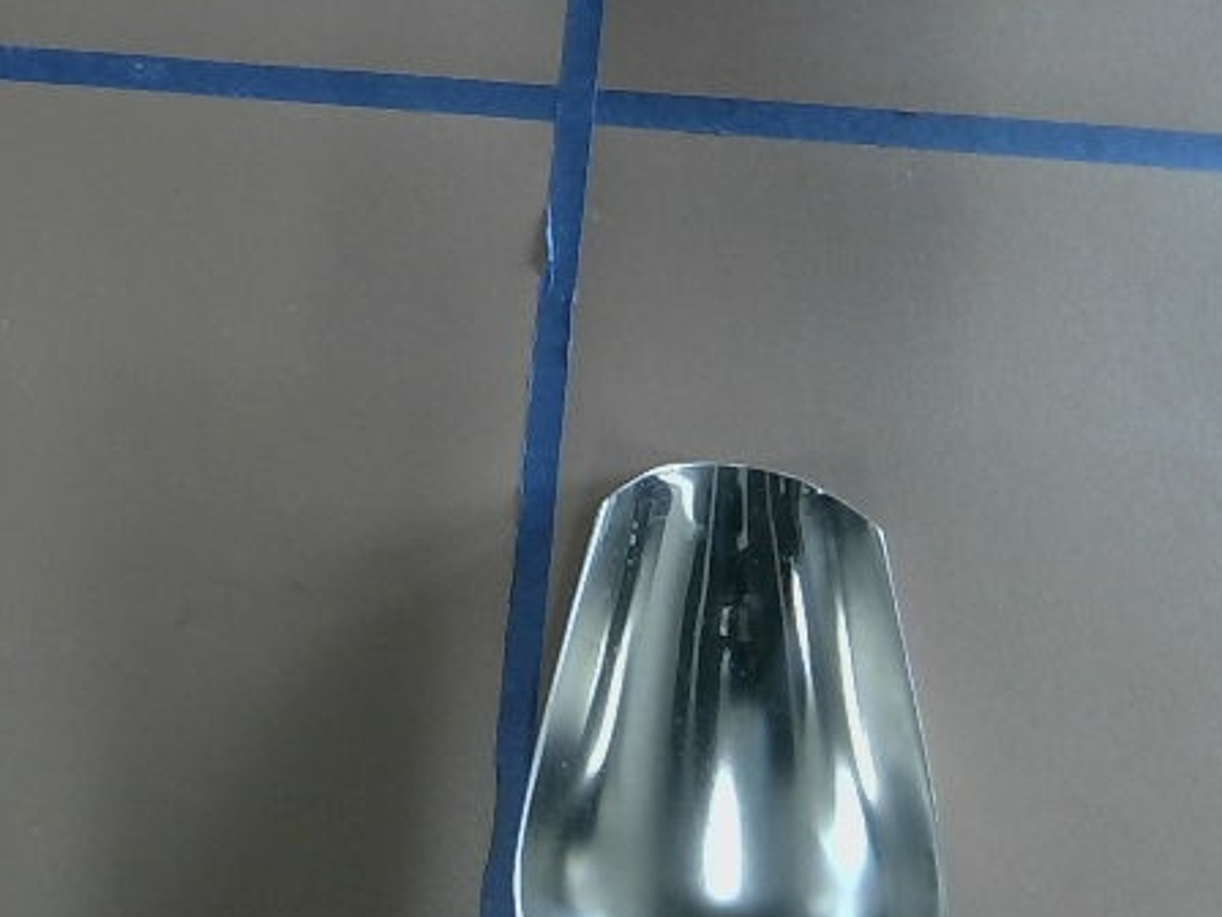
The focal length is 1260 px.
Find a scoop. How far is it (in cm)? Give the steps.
Position in the image: (729, 833)
Edge pixels: (538, 740), (920, 740)
Size in pixels = 920 − 538 = 382 px
Physical size ≈ 9.3 cm
Depth = focal length × physical size ÷ size in pixels = 1260 × 9.3 ÷ 382 = 30.7 cm
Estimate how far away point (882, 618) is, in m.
0.314
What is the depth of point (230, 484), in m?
0.348
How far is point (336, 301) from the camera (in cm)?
34.9
